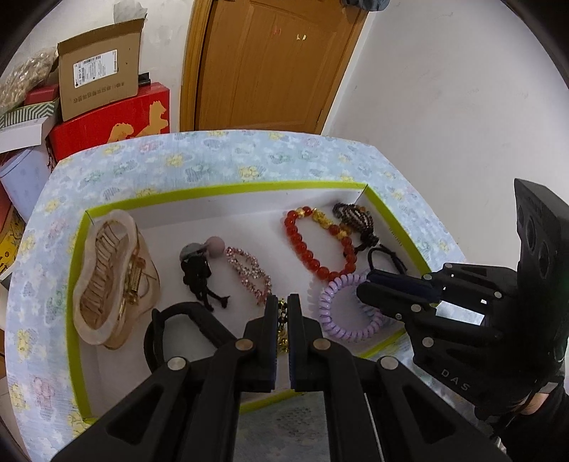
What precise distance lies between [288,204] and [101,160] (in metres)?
0.253

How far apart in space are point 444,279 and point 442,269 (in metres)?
0.018

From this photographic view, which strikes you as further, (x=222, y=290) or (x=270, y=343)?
(x=222, y=290)

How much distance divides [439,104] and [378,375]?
4.166 feet

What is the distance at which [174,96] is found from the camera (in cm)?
61.1

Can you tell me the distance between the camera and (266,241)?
0.601 feet

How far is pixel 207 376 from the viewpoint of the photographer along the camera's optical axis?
6.0 cm

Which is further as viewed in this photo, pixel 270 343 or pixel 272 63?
pixel 272 63

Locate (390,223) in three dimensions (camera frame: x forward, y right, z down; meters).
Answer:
(0.208, 0.114, -0.021)

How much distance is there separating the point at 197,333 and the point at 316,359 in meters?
0.084

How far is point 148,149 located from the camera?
0.229 m

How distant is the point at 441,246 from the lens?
25.7cm

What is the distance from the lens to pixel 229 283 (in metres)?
0.152

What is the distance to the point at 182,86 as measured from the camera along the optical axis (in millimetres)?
596

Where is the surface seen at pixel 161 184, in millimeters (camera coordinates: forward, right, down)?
(198, -124, -62)

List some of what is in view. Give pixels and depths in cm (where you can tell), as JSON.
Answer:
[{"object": "green-rimmed tray", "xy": [76, 284]}, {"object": "green-rimmed box", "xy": [228, 190], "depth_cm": 17.1}]

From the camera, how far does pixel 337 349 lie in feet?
0.244
